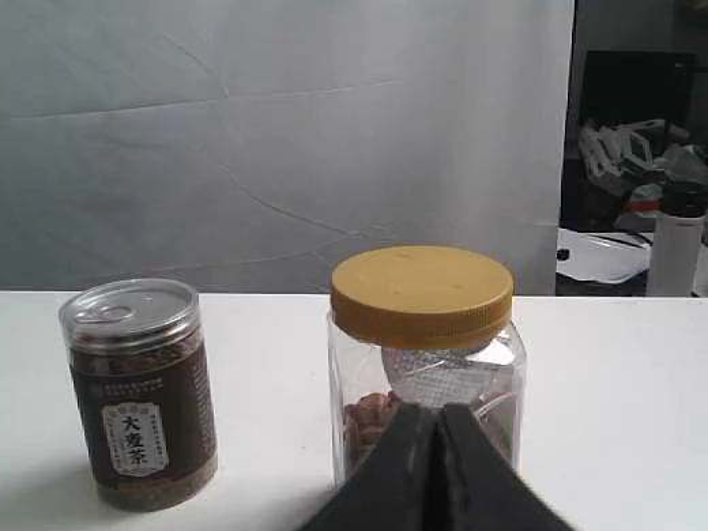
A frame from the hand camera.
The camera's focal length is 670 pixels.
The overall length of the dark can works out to 144 mm.
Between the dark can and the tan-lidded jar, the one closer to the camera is the tan-lidded jar.
